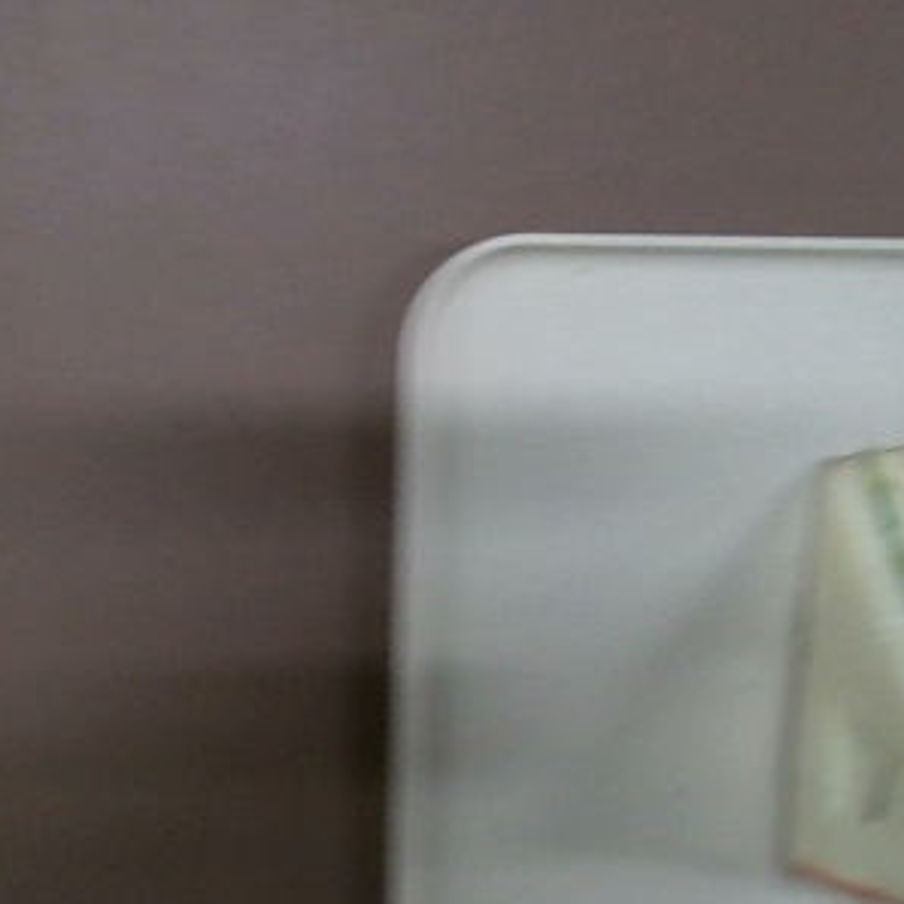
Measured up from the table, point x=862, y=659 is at 35 mm.
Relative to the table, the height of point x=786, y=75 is 0 mm.
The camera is 353 mm above the table.
